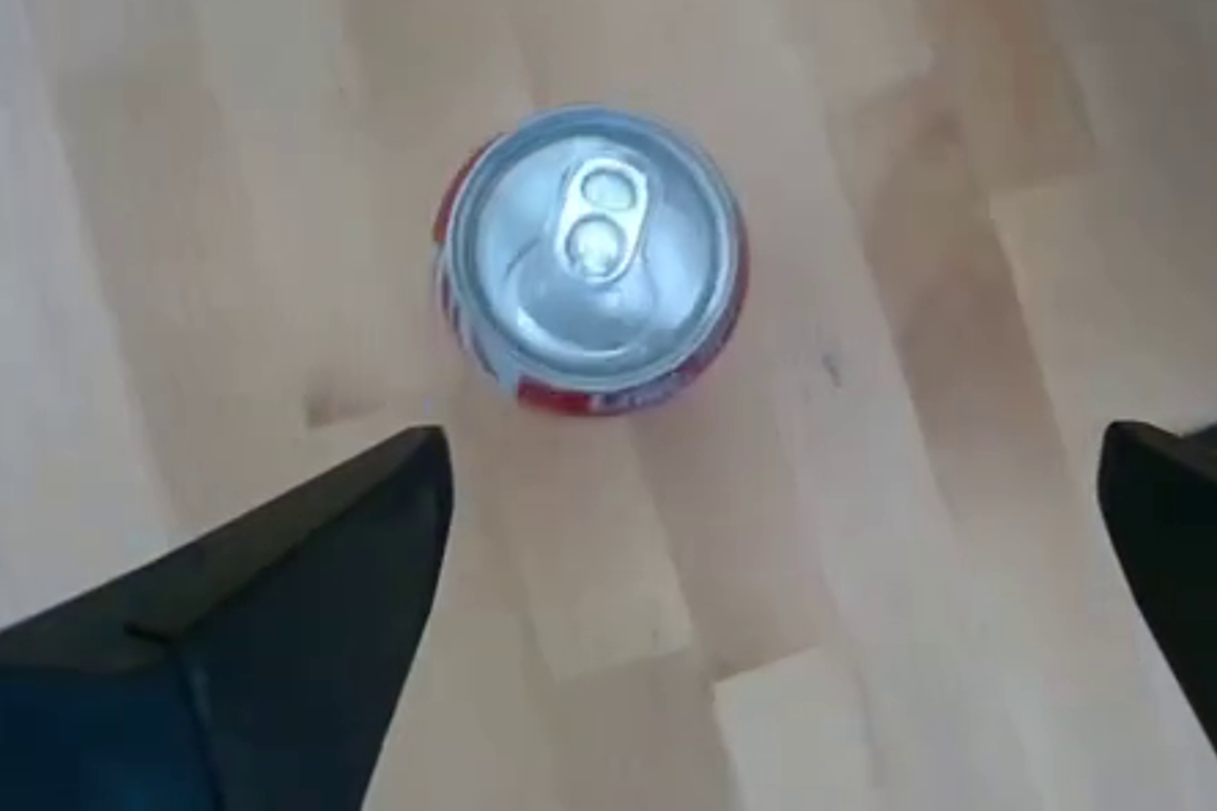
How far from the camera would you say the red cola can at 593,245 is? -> Approximately 15.9 centimetres.
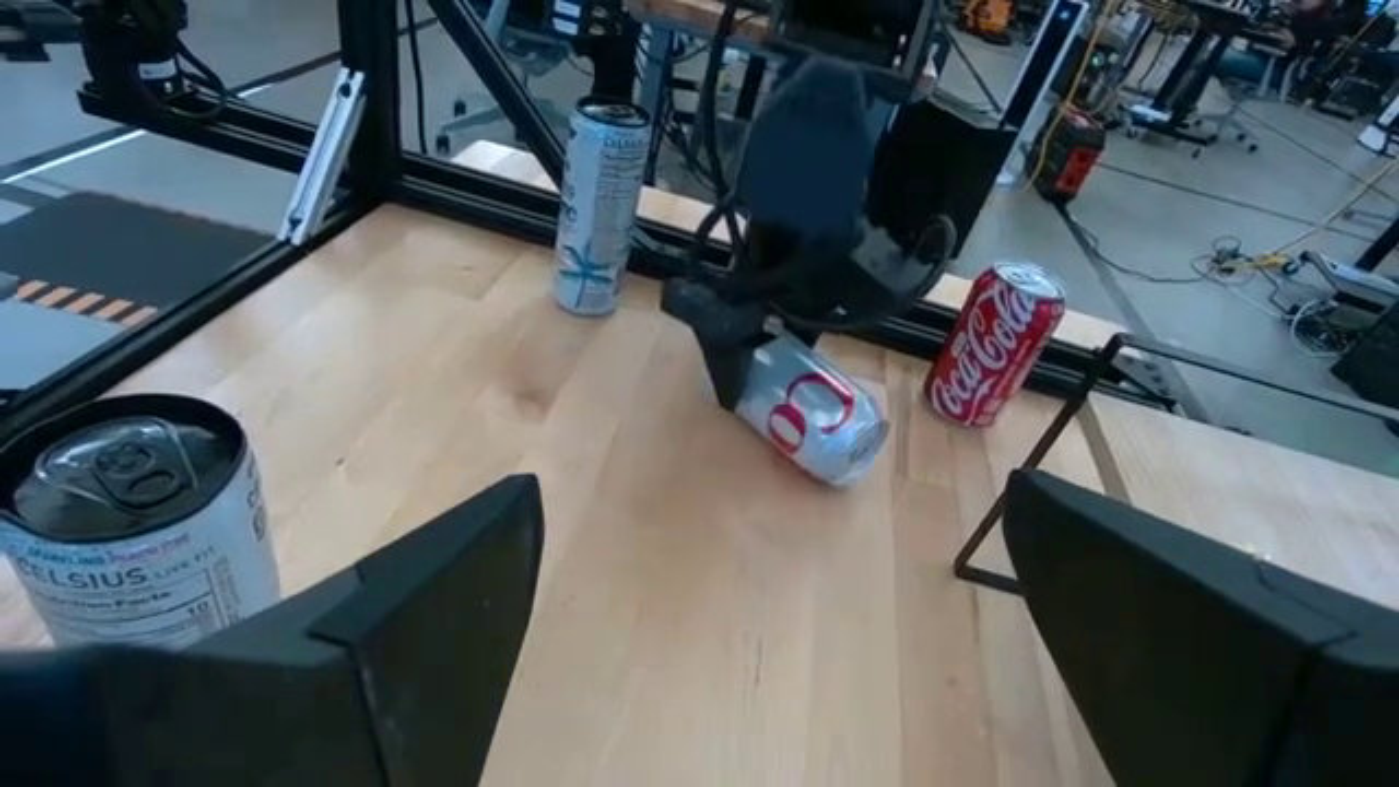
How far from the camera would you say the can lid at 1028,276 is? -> Approximately 49.9 centimetres.
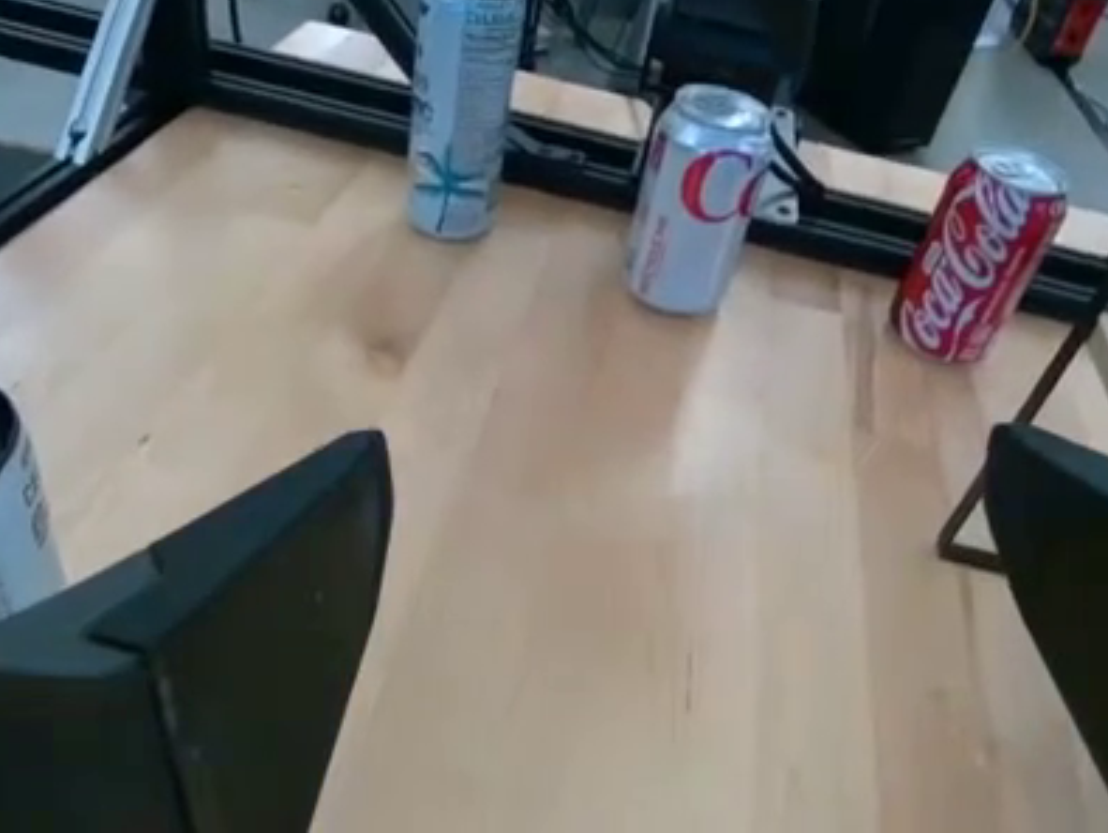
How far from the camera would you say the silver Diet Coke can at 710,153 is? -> Approximately 47.8 centimetres.
